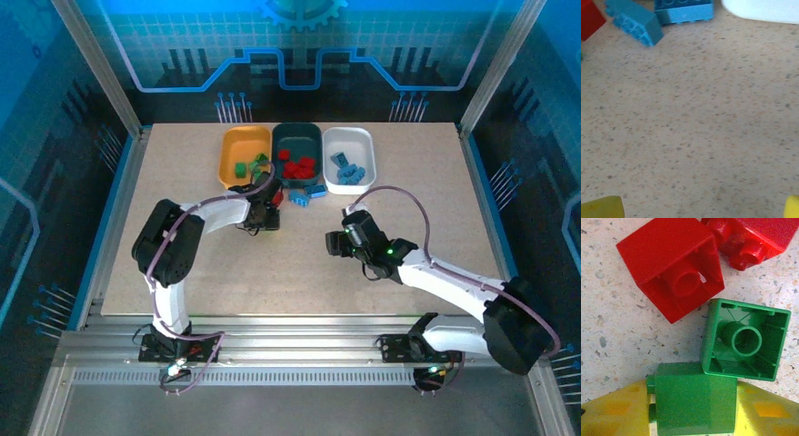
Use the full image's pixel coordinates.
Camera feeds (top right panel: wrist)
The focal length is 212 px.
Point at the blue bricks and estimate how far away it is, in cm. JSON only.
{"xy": [683, 9], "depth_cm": 22.4}
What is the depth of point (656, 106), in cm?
21.6
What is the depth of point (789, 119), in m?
0.195
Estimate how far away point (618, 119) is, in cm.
21.7
